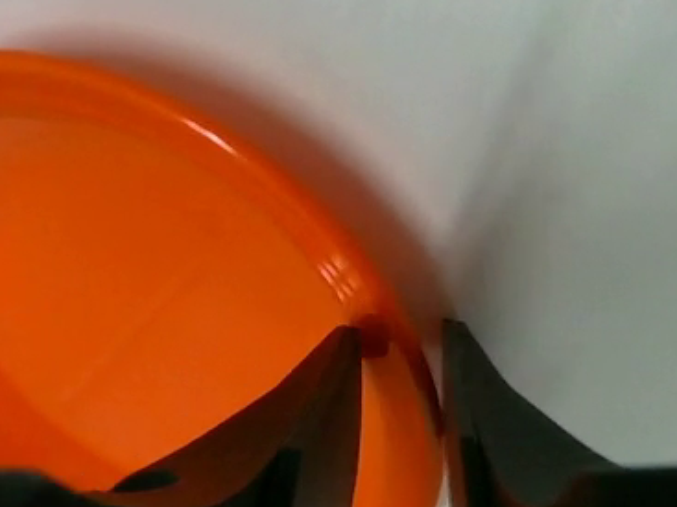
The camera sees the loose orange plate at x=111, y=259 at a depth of 6.5 in.
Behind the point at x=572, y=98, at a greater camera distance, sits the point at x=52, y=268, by 2.3 in.
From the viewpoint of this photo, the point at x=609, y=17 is 4.2 in away.
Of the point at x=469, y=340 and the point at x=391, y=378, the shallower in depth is the point at x=469, y=340.
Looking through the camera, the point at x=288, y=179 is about 5.3 in away.
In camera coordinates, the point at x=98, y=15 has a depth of 5.5 in.
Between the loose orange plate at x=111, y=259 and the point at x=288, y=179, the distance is 2.0 in.
